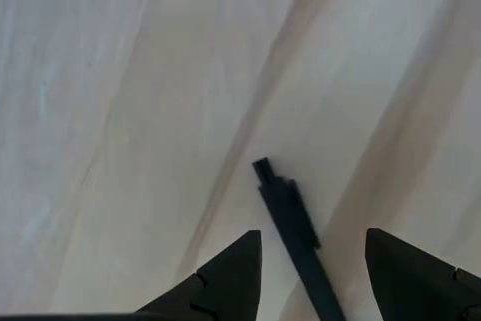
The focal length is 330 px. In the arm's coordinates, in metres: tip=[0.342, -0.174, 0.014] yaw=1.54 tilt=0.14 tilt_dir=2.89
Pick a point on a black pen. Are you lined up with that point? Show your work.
Black pen: pixel (299, 240)
Spot straight below the gripper: (306, 222)
Error right in the picture ≈ -0.003 m
Error up in the picture ≈ -0.007 m
Picture right, in the arm's axes = (cos(yaw), sin(yaw)) = (cos(1.54), sin(1.54)) = (0.031, 1.000)
Picture up, in the arm's axes = (-sin(yaw), cos(yaw)) = (-1.000, 0.031)
Move = error right × picture right + error up × picture up = -0.003 × (0.031, 1.000) + (-0.007) × (-1.000, 0.031) = (0.007, -0.003) m
New position = tip + move = (0.342, -0.174) + (0.007, -0.003) = (0.349, -0.177) m
Length of the move = √(0.007² + (-0.003)²) = 0.008 m
Lined up (within 0.02 m)? 0.008 < 0.02, so yes
